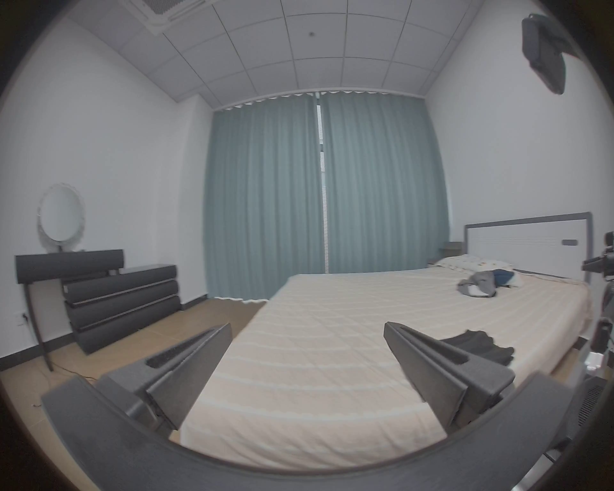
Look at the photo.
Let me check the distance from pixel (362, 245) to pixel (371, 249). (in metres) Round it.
0.1 m

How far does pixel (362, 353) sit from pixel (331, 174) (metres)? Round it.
1.9 m

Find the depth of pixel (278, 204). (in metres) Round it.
2.0 m

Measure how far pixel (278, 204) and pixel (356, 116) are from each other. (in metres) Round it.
1.6 m

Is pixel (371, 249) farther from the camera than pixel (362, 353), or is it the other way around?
Pixel (371, 249)

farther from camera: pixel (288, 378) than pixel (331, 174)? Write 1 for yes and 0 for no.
0

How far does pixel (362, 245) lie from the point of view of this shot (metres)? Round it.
1.9 m

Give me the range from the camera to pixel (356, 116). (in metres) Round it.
1.8 m

